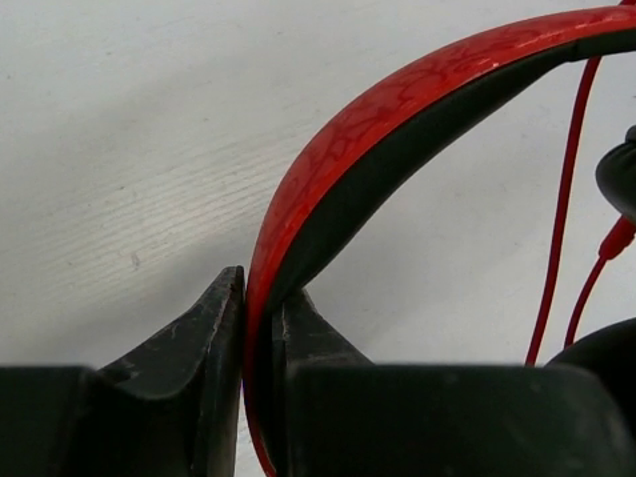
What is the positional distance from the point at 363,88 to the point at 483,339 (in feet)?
0.61

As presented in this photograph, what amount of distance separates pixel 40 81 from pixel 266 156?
132 millimetres

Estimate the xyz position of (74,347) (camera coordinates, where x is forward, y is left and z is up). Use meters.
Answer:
(0.264, 0.127, -0.057)

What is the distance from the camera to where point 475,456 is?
31 mm

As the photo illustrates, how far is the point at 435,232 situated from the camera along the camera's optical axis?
1.166 feet

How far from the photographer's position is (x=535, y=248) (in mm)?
386

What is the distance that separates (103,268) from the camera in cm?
27.4

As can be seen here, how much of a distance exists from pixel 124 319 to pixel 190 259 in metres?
0.05

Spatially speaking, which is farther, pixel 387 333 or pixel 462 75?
pixel 387 333

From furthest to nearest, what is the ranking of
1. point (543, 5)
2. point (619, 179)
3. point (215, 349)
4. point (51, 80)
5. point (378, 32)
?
1. point (543, 5)
2. point (378, 32)
3. point (51, 80)
4. point (619, 179)
5. point (215, 349)

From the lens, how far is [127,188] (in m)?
0.28

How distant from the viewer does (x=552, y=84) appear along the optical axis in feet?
1.35

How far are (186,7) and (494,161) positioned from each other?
0.23 metres

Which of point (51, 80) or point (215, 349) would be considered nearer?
point (215, 349)

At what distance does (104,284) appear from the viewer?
27.3cm

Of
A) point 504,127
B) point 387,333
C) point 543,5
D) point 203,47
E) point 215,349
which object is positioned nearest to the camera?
point 215,349

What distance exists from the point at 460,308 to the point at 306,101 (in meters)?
0.17

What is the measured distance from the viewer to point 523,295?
37.7 centimetres

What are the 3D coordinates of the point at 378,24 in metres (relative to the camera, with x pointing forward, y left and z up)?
(0.357, -0.041, 0.147)

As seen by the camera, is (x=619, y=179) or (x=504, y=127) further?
(x=504, y=127)

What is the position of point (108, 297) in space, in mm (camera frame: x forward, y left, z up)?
(273, 112, -32)

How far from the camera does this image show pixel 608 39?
10.1 cm

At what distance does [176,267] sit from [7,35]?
0.511 ft
